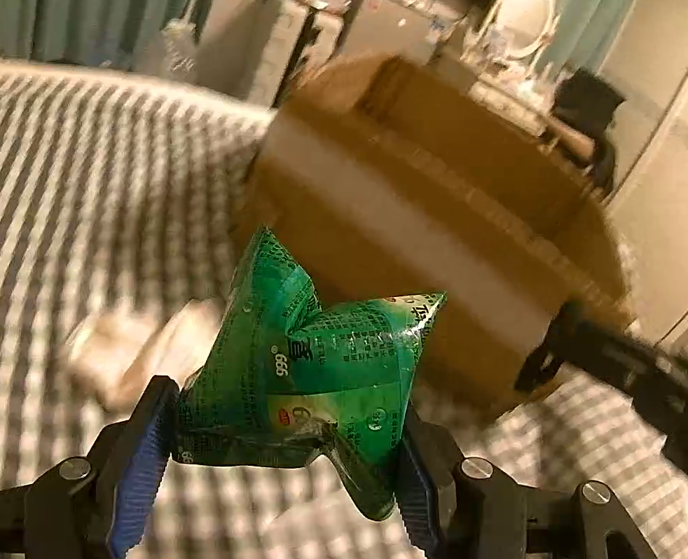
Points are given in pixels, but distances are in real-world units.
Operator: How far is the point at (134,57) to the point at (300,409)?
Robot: 172.6 centimetres
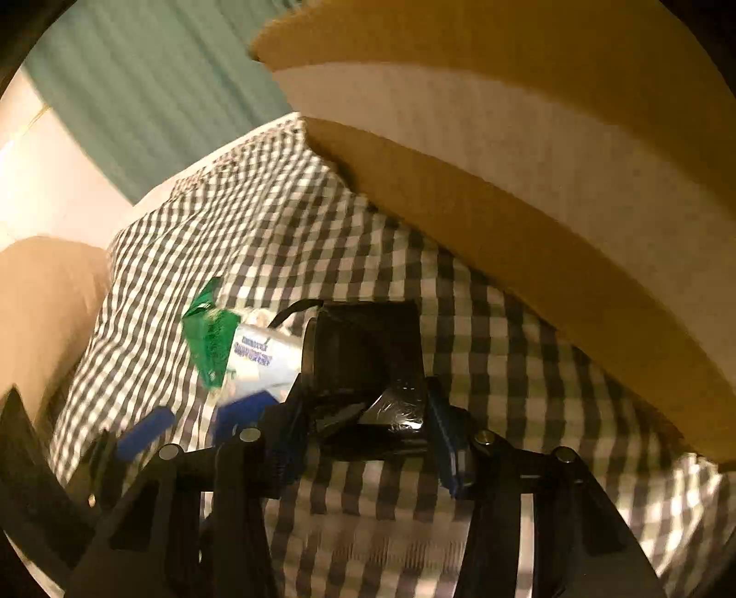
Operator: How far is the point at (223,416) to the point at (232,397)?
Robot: 1.2 centimetres
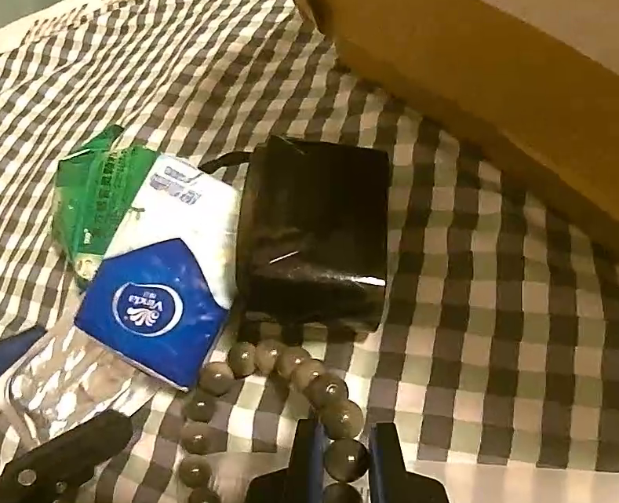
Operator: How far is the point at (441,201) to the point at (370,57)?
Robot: 7.1 centimetres
